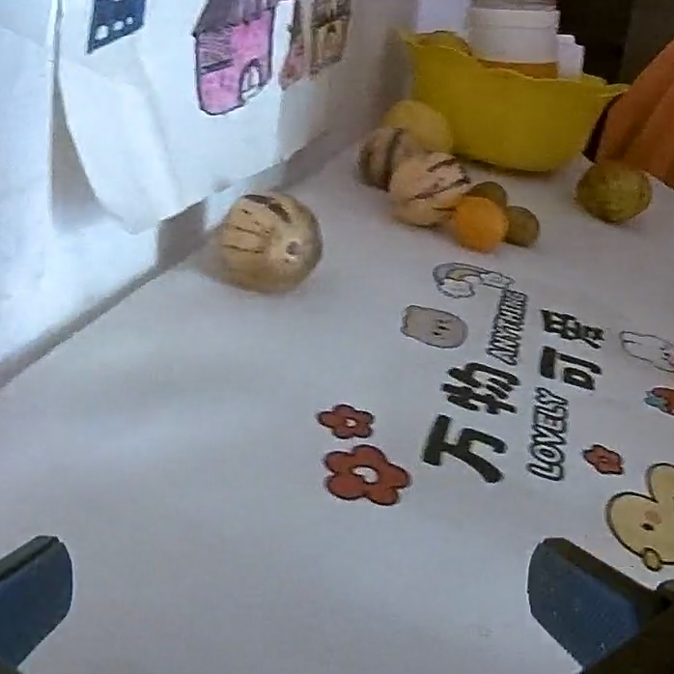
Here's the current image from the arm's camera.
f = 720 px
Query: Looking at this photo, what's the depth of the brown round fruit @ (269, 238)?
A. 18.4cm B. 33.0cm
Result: B. 33.0cm
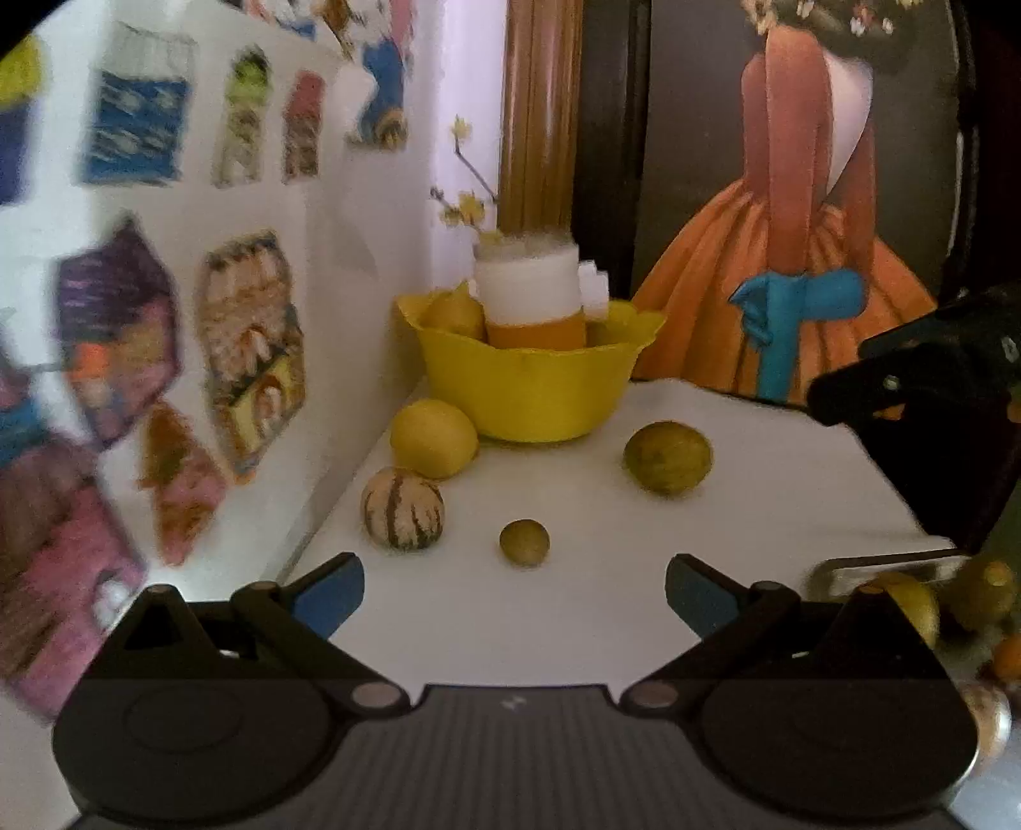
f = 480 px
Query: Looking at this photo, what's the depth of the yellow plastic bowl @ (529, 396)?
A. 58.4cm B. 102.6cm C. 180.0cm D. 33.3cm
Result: D. 33.3cm
